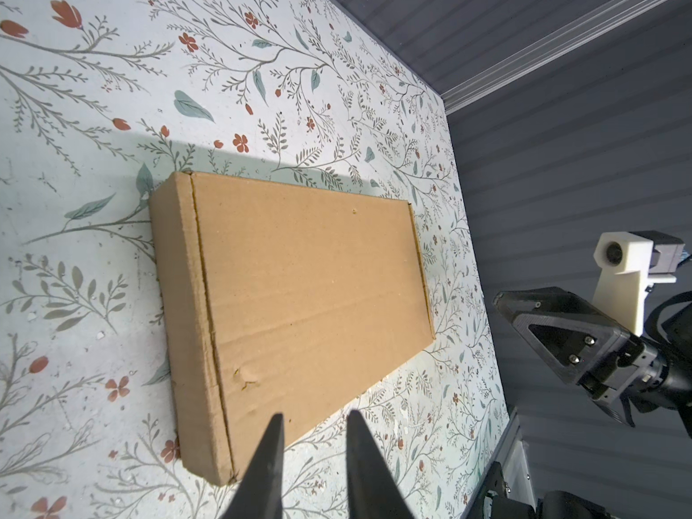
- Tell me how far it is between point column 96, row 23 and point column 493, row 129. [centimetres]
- Around 80.1 cm, point to point.
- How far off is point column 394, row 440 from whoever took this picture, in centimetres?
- Somewhere near 35.9 cm.
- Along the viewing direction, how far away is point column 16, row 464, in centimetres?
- Looks like 12.4 cm.
